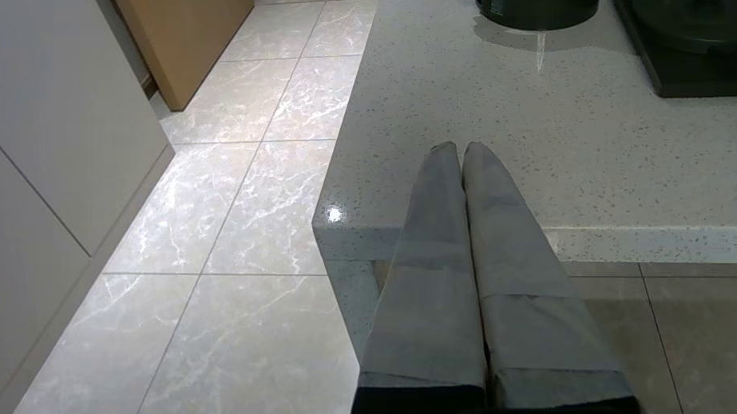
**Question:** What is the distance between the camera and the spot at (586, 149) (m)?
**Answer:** About 0.429 meters.

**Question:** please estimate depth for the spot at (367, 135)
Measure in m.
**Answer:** About 0.479 meters.

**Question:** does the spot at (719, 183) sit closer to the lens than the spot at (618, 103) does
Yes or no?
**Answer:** Yes.

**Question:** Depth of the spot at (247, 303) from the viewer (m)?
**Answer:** About 1.393 meters.

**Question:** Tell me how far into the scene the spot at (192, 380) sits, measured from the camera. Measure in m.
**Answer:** About 1.287 meters.

